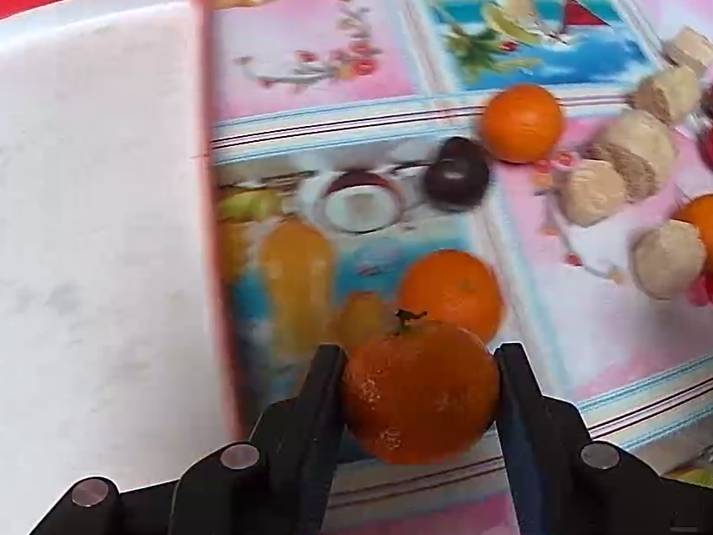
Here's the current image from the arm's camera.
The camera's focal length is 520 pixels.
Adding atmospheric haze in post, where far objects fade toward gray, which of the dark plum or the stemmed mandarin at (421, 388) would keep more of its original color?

The stemmed mandarin.

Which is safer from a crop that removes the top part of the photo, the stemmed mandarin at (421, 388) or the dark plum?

The stemmed mandarin.

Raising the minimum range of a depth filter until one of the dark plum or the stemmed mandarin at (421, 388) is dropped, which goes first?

The stemmed mandarin.

